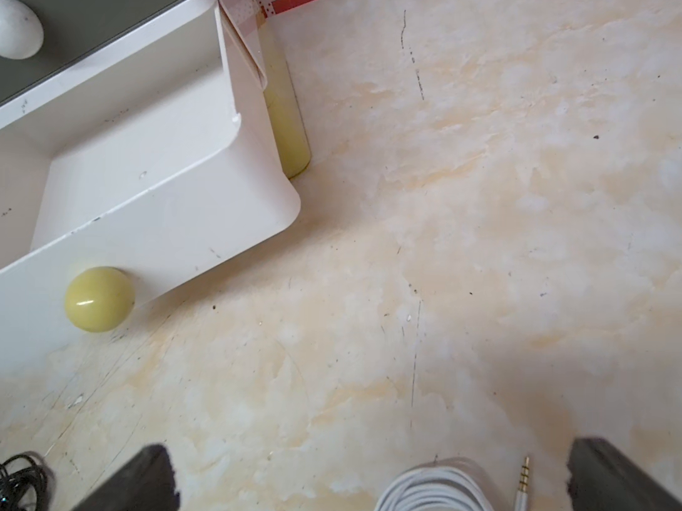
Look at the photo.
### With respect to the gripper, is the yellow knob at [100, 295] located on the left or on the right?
left

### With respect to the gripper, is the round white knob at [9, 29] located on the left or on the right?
left

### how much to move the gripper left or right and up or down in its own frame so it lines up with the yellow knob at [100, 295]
12.6 cm to the left; 2.2 cm down

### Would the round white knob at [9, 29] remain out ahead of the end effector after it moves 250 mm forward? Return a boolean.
false

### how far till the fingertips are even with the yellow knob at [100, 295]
9.9 cm

